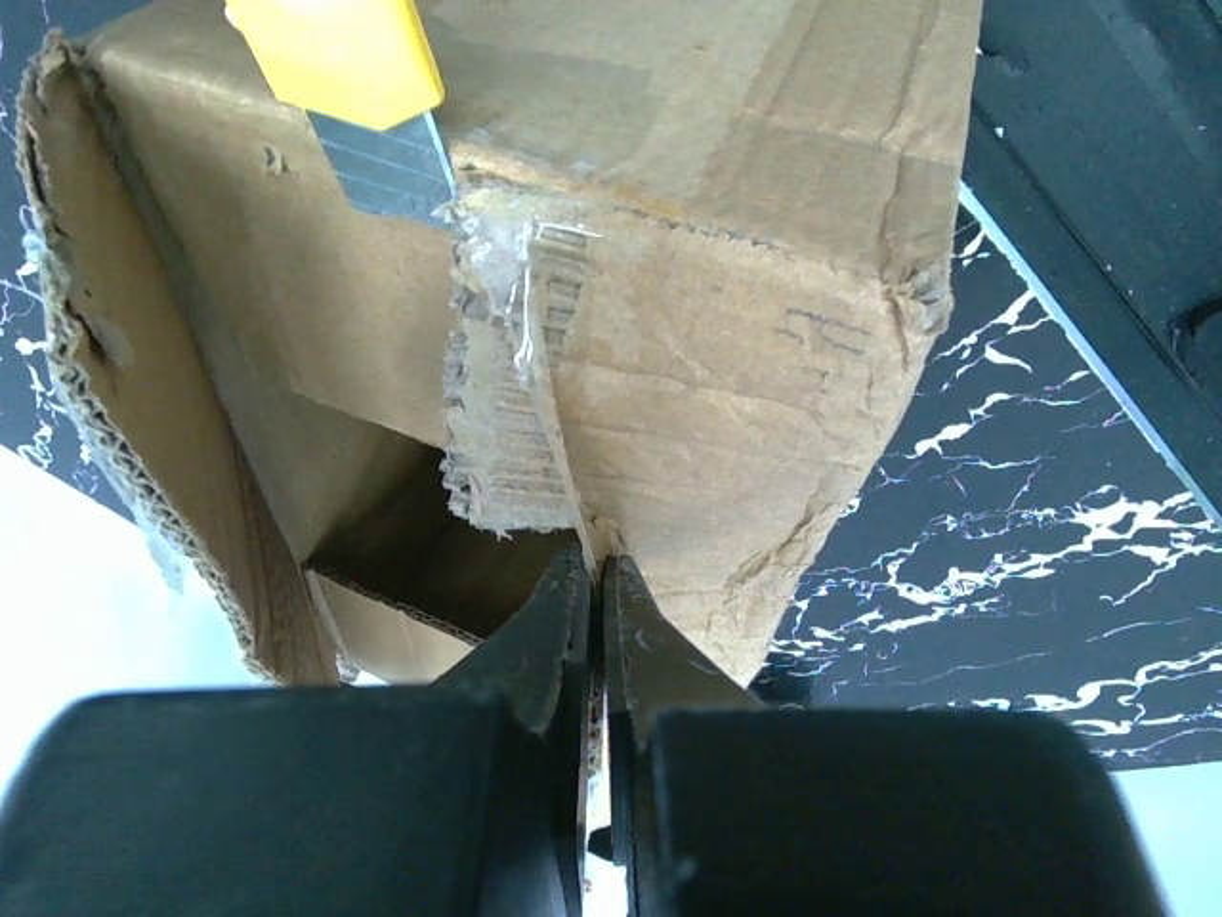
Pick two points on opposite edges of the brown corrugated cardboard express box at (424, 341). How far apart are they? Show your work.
Actual size ≈ 13.7 cm
Endpoints: (52, 341), (930, 341)
Size in the image = 930 - 52 = 878 px
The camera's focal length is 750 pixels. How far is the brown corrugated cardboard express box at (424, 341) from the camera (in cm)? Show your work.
Distance from the camera = focal length × actual size / size in the image = 750 × 13.7 / 878 = 11.7 cm
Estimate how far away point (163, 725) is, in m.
0.034
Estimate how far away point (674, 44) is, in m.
0.127
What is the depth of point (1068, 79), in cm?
23.8
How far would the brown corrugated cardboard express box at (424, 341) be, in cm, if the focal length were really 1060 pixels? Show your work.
Distance from the camera = focal length × actual size / size in the image = 1060 × 13.7 / 878 = 16.5 cm
